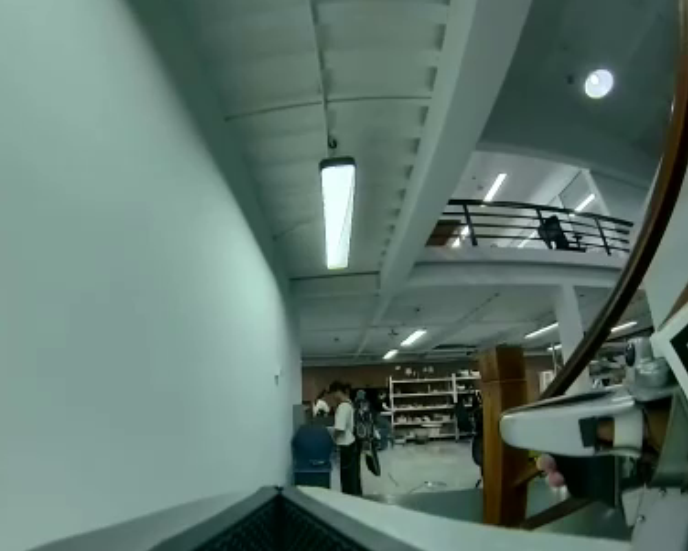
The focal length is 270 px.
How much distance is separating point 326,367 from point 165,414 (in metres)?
4.18

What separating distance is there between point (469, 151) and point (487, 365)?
1.11 metres

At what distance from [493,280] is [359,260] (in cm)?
164.0

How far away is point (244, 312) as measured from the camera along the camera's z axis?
1394 mm

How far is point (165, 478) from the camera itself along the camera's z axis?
482mm

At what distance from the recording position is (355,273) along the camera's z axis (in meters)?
3.20

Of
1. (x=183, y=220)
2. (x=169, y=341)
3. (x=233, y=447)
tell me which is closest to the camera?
(x=169, y=341)

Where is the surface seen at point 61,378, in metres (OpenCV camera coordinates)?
(-0.459, 0.143, 0.283)

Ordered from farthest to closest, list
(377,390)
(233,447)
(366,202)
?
(377,390) > (366,202) > (233,447)

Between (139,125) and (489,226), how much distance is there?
13.854 ft

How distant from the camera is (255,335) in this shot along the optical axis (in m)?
1.53

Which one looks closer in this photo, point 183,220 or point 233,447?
point 183,220

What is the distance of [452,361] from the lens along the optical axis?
5128 mm

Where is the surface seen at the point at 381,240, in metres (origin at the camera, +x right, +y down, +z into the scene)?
(0.348, -0.325, 2.692)

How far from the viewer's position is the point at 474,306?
175.68 inches

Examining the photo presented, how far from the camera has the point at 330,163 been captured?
1.42 m

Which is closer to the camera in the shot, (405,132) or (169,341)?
(169,341)

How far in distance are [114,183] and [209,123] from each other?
83.7cm

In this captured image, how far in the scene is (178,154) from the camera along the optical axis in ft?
2.81

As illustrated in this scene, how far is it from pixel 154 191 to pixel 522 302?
5.18 meters

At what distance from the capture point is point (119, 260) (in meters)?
0.50

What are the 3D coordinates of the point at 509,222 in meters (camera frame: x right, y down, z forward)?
(2.440, -0.854, 4.107)
